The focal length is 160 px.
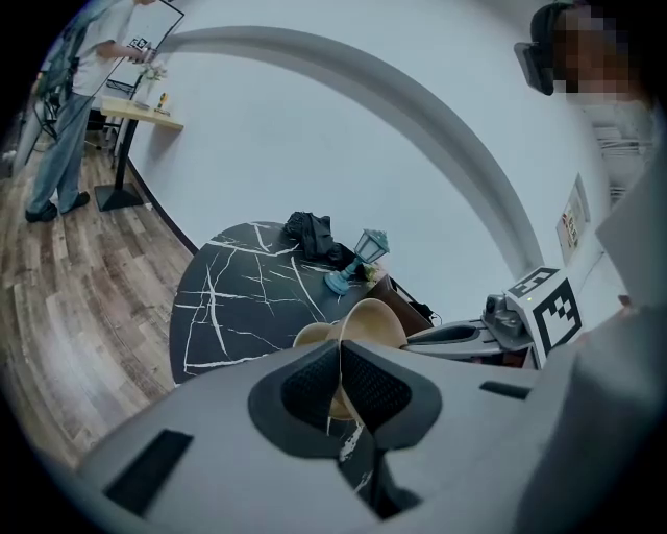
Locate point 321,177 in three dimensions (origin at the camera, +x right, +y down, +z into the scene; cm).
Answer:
(-6.2, -39.2, 66.4)

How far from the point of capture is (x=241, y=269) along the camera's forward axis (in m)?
0.236

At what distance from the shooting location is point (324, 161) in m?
0.637

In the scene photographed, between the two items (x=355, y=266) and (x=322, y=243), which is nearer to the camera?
(x=355, y=266)

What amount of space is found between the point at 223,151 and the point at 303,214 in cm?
74.0

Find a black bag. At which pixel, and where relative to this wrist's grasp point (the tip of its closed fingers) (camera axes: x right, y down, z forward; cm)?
(312,235), offset (-7.2, -13.3, 32.2)

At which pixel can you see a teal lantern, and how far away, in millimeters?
[359,257], 370 millimeters

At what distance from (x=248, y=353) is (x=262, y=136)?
91.8 centimetres

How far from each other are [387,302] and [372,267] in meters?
0.208

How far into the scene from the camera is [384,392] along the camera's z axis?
0.067 m

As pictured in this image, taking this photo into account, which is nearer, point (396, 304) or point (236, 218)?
point (396, 304)

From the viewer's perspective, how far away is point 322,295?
1.122 feet

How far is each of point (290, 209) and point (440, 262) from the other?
80.0 centimetres

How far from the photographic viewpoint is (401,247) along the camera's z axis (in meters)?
0.722

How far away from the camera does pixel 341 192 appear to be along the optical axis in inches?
26.57

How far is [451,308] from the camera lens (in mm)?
793

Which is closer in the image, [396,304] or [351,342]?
[351,342]

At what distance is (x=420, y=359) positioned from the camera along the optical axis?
2.82 inches

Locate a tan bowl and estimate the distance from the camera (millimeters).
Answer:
[376, 321], 169 millimeters

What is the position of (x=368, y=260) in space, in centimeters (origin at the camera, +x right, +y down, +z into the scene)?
(7.8, -0.8, 36.5)
